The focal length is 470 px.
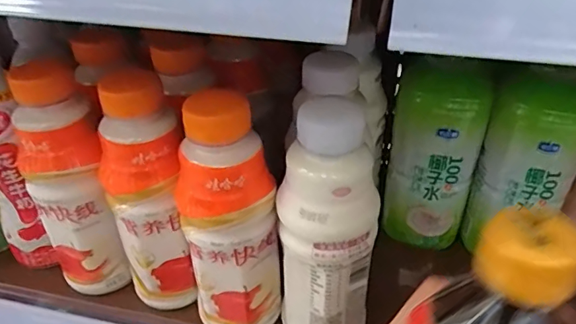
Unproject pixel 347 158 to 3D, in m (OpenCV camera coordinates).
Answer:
(0.033, -0.002, 0.260)

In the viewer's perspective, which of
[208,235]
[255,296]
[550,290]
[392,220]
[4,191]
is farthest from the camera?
[392,220]

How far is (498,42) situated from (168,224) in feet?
0.836

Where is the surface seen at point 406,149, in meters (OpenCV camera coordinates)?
(0.098, -0.010, 0.386)

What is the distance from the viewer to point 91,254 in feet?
1.256

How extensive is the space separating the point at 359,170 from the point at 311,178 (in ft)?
0.096

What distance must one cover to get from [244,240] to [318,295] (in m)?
0.064

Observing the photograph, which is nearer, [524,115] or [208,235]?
[208,235]

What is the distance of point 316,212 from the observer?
0.897ft

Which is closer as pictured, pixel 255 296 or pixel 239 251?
pixel 239 251

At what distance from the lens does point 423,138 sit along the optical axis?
1.219 ft

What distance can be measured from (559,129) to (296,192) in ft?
0.688

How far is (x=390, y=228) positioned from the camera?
1.513ft

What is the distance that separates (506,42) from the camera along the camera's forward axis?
16.0 centimetres

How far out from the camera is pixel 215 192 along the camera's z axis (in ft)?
0.919

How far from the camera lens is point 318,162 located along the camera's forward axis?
0.270 metres

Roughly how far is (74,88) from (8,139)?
3.23 inches

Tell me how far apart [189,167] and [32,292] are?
0.226 meters

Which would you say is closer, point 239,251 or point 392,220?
point 239,251

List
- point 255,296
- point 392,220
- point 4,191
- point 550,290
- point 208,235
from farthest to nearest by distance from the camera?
point 392,220 > point 4,191 > point 255,296 > point 208,235 > point 550,290

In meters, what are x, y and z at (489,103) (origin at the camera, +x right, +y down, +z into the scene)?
(0.154, -0.045, 0.355)

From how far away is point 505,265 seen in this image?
14.7 centimetres

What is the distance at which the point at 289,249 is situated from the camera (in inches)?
11.92
